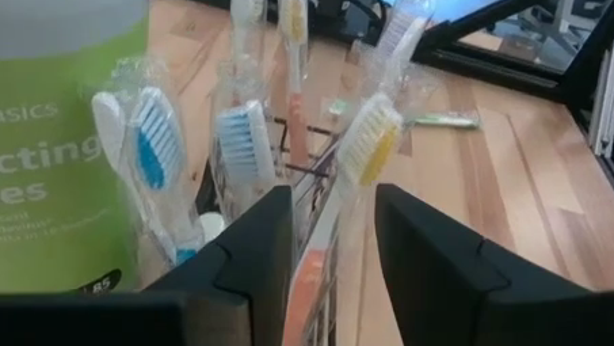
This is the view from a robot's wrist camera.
how much do we translate the arm in the plane normal to the approach direction to target the toothbrush at x=369, y=141
[cm] Reply in plain English. The end effector points straight at the toothbrush at x=369, y=141 after shifting 1.3 centimeters right and 0.2 centimeters up.
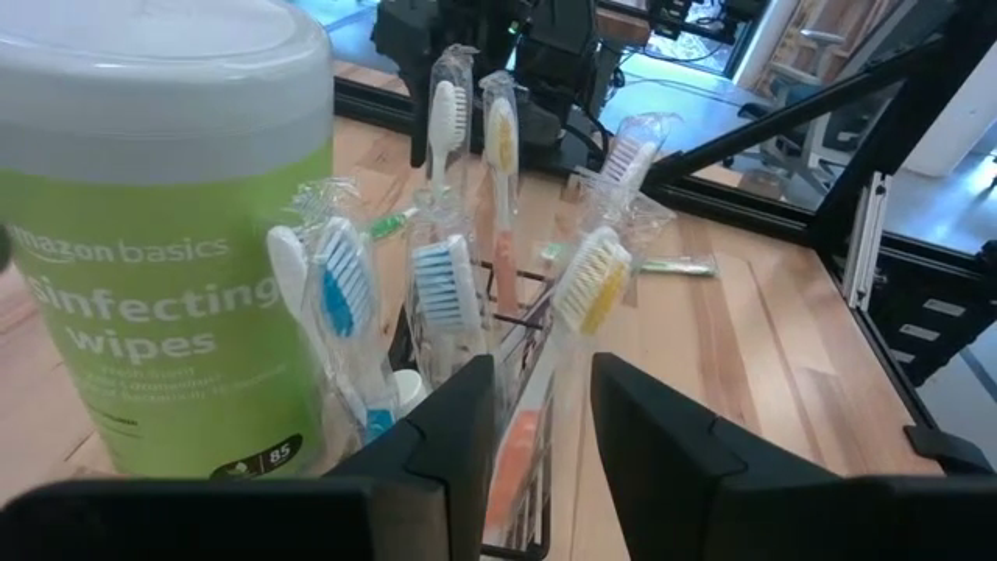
how much do we translate the arm in the plane normal to the approach direction to target the toothbrush at x=447, y=116
[cm] Reply in plain English. The end effector points straight at the toothbrush at x=447, y=116 after shifting 3.6 centimeters left and 4.9 centimeters up.
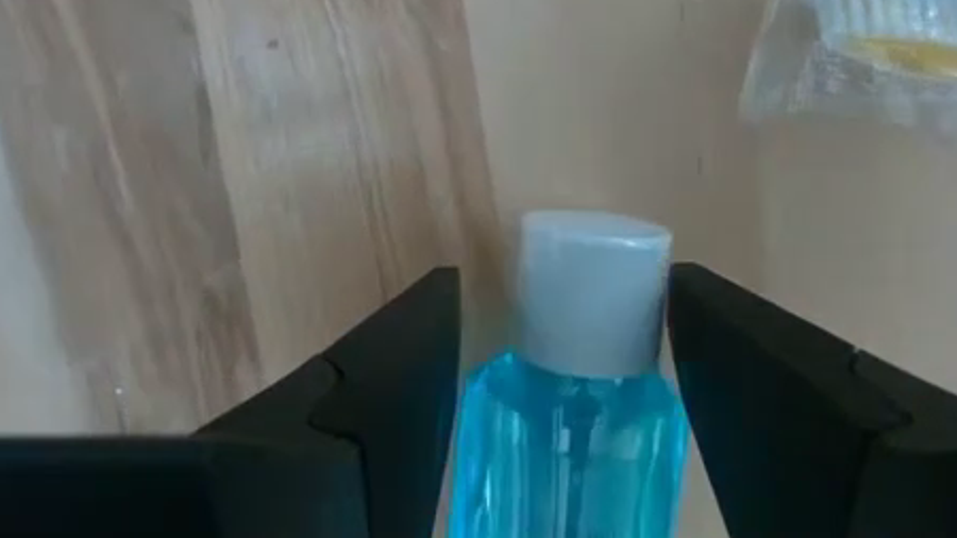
how much do we translate the arm in the plane normal to the approach direction to target the white cap
[cm] Reply in plain English. The end effector points straight at the white cap after shifting 0.2 centimeters right and 0.9 centimeters up.
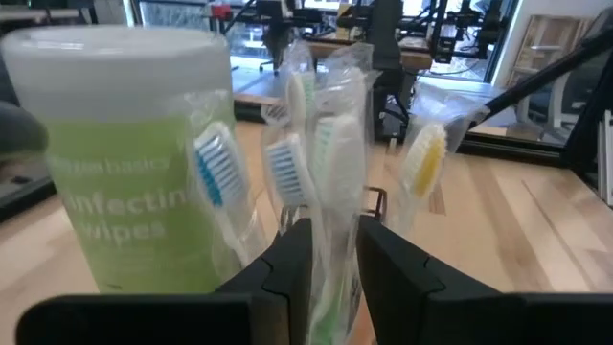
how much do we translate the arm in the plane normal to the approach direction to target the toothbrush at x=224, y=181
[cm] Reply in plain English. The end effector points straight at the toothbrush at x=224, y=181 after shifting 4.0 centimeters left and 1.5 centimeters up.
